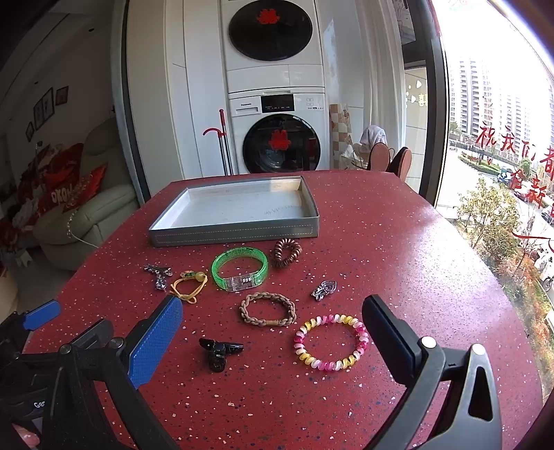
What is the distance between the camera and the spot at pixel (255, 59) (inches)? 37.3 in
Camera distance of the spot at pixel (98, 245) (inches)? 34.0 in
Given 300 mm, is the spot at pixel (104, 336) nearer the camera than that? yes
